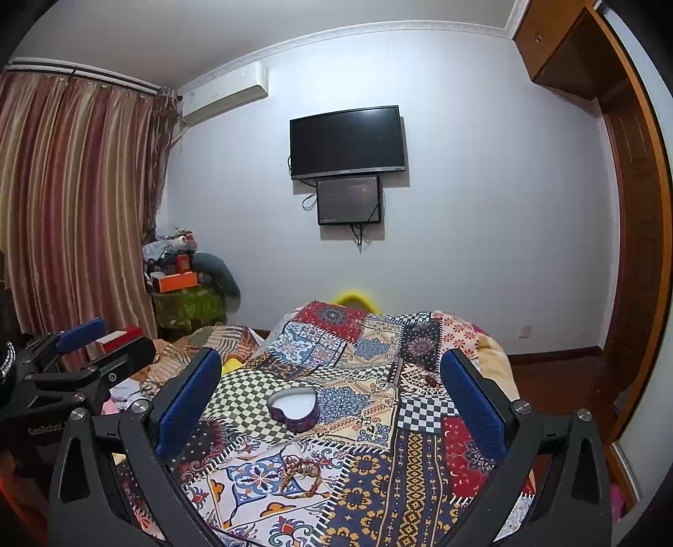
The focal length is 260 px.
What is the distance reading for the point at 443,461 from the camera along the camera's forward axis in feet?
1.001

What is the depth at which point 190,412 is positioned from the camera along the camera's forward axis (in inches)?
3.07

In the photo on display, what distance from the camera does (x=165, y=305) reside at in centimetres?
162.3

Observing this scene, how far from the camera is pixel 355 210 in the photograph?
151.6 centimetres

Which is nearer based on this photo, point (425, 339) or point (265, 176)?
point (425, 339)

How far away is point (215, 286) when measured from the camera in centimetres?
183.7

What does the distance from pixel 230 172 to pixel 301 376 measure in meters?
1.729

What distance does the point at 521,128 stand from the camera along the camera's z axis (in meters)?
1.133

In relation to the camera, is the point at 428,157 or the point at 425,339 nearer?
the point at 425,339

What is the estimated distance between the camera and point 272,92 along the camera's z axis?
5.191ft

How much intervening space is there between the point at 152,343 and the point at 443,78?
77.26 inches

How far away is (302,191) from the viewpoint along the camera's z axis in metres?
1.668

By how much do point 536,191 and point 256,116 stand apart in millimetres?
2041

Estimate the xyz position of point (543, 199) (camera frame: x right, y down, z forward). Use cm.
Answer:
(138.7, -50.7, 118.5)

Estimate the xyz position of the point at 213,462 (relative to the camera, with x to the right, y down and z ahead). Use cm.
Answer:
(-17.7, 28.7, 30.3)

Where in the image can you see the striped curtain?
[71,202]

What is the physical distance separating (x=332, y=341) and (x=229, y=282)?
49.62 inches

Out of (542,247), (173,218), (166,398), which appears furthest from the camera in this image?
(173,218)
